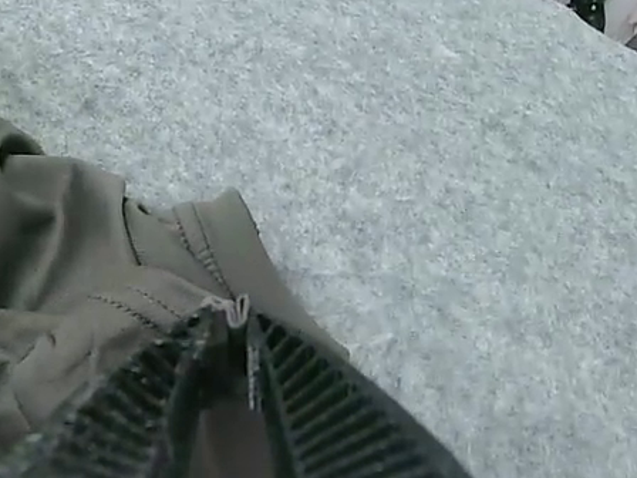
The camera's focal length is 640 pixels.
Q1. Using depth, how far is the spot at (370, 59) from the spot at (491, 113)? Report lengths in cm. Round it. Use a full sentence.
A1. The real-world distance between the spot at (370, 59) and the spot at (491, 113) is approximately 7 cm.

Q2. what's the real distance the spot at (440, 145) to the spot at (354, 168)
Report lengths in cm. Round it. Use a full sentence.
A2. The straight-line distance between the spot at (440, 145) and the spot at (354, 168) is 5 cm.

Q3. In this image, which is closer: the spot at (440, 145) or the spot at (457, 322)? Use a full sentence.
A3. Of the spot at (440, 145) and the spot at (457, 322), nearest the camera position is the spot at (457, 322).

